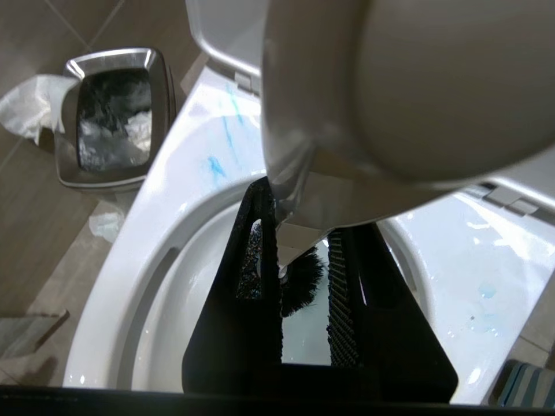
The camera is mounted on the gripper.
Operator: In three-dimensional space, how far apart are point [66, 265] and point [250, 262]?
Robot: 869 millimeters.
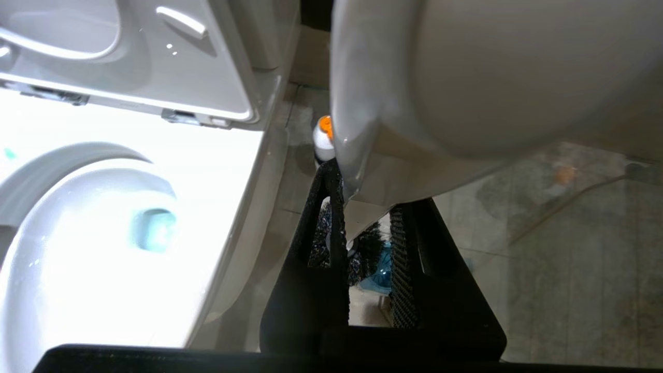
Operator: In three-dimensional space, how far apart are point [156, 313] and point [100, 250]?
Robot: 152 millimeters.
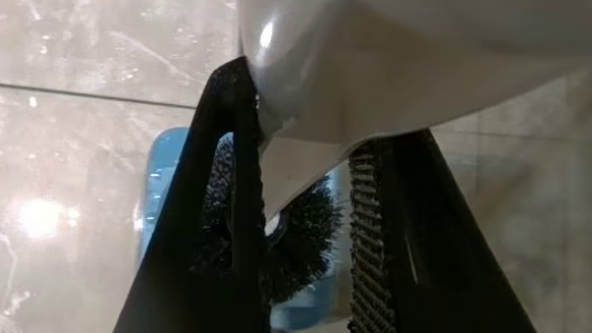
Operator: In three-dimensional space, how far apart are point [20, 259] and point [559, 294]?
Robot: 432 millimeters.
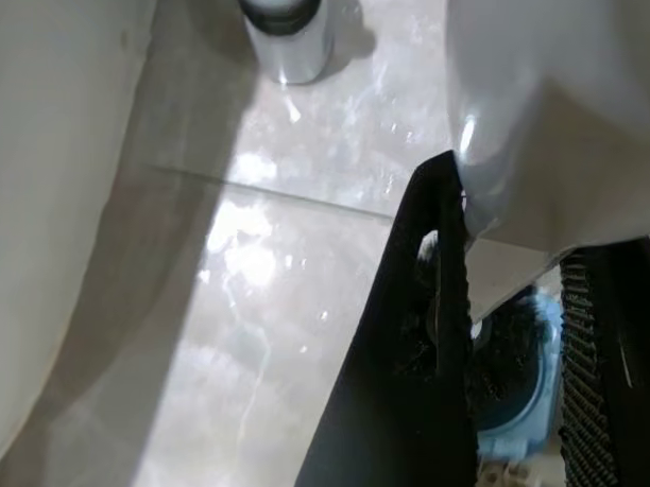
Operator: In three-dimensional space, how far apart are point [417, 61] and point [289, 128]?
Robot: 131 millimeters.
